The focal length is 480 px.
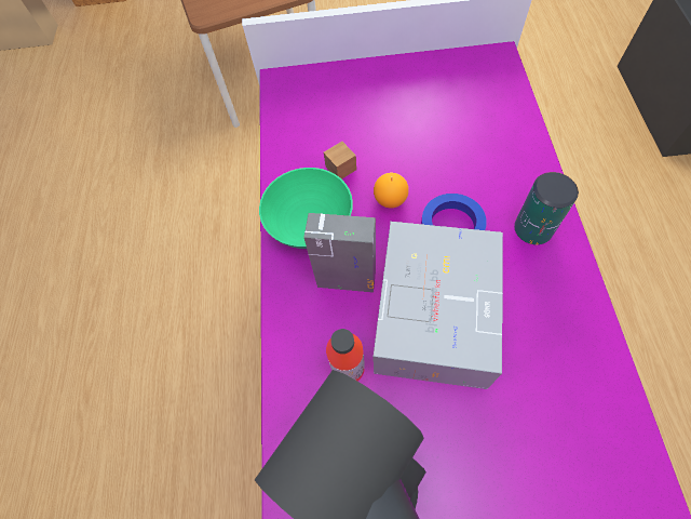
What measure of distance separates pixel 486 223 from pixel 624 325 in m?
0.945

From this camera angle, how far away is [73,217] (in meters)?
1.780

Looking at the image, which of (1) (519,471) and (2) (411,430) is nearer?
(2) (411,430)

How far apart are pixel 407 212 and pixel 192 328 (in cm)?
97.3

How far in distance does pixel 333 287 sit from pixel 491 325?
0.868 feet

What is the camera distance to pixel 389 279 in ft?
2.270

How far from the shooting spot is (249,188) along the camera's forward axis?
5.883 feet

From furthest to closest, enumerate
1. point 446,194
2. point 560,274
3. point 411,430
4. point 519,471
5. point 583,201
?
point 583,201 → point 446,194 → point 560,274 → point 519,471 → point 411,430

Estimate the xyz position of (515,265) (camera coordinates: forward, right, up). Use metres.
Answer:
(0.797, 0.285, -0.010)

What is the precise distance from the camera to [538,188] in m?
0.719

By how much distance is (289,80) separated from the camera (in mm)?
1028

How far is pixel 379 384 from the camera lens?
720mm

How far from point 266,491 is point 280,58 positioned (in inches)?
36.00

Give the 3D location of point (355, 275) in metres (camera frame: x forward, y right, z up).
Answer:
(0.737, 0.016, -0.024)

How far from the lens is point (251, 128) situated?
193.2 cm

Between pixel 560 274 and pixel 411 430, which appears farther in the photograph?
pixel 560 274

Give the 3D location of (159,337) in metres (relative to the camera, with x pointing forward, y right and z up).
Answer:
(1.541, -0.604, -0.254)

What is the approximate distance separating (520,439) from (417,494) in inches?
6.75

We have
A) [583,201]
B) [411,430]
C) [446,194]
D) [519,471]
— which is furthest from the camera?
[583,201]

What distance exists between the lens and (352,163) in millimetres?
883

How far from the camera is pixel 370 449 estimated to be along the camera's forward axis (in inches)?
13.96

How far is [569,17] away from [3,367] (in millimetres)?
2602
